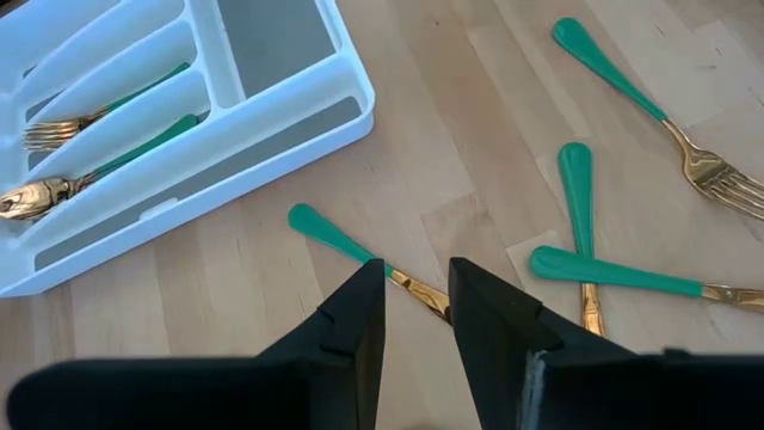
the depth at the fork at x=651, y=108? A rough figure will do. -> 277mm
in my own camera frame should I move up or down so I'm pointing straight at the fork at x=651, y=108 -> up
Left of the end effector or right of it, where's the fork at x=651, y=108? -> right
